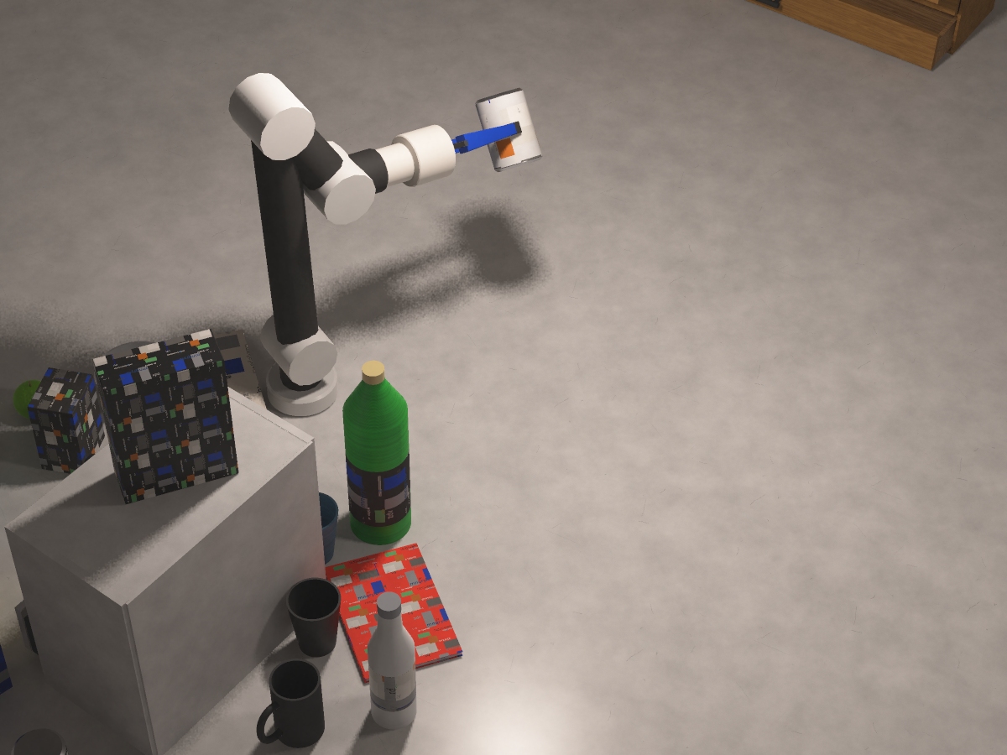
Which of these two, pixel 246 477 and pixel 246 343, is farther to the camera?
pixel 246 343

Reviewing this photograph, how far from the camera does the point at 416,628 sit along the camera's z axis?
2.576 meters

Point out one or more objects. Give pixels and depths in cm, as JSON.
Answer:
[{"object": "mug", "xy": [294, 705], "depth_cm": 238.1}]

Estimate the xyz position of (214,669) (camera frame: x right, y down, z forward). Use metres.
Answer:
(-0.374, 0.378, 2.449)

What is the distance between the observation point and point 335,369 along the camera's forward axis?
289.5 cm

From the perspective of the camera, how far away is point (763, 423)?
9.416 ft

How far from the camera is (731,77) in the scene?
3491mm

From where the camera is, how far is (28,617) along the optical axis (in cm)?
241.5

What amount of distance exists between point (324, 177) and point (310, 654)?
0.649 meters

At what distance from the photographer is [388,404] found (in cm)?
252.2

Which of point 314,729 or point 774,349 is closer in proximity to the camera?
point 314,729

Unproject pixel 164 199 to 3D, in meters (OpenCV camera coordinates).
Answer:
(-0.578, -0.304, 3.223)

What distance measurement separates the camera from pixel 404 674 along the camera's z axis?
2396 millimetres

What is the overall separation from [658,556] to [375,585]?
15.85 inches

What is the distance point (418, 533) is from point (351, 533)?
96 millimetres

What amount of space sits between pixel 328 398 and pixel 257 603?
0.483 meters

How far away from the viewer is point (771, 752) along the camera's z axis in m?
2.454

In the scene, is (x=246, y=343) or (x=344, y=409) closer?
(x=344, y=409)
